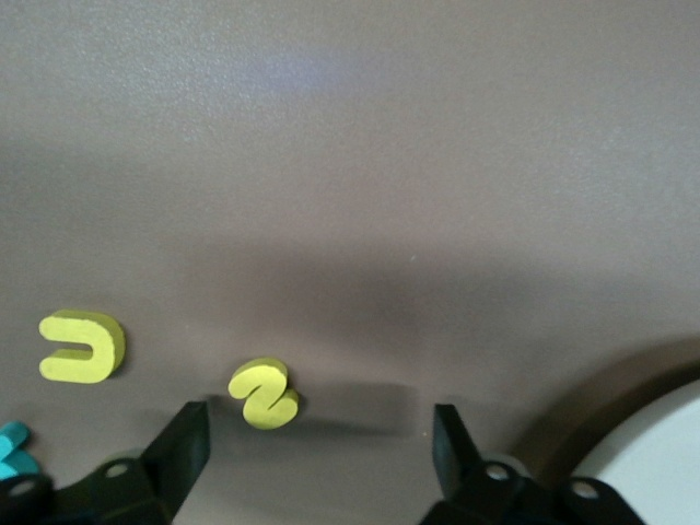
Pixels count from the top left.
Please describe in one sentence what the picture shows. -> The picture shows a greyish surface with two yellow character-shaped pieces, part of a blue piece at the left edge, two black gripper fingers at the bottom, and part of a rounded white object in the lower right corner.
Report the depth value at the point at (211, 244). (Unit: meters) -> 0.144
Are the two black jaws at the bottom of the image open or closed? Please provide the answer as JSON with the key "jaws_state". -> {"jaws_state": "open"}
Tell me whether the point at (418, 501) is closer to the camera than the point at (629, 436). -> no
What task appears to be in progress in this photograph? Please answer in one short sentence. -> A gripper appears to be positioned to pick up small letter-shaped pieces from a flat surface.
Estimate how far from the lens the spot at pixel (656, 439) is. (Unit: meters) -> 0.142
